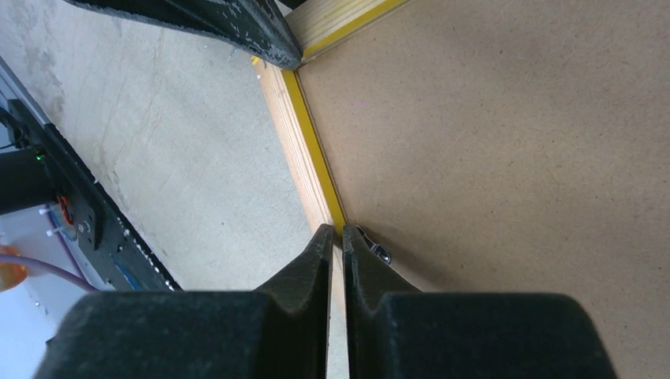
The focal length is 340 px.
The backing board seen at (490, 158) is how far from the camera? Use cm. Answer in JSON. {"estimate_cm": 11.3}
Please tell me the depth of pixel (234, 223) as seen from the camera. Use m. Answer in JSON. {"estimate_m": 0.227}
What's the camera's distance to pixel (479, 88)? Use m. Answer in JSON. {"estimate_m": 0.109}
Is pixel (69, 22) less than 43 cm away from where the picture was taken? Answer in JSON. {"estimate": true}
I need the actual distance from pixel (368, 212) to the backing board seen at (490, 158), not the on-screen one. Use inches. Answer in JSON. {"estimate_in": 2.2}
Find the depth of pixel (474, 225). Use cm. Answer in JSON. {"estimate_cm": 12.3}
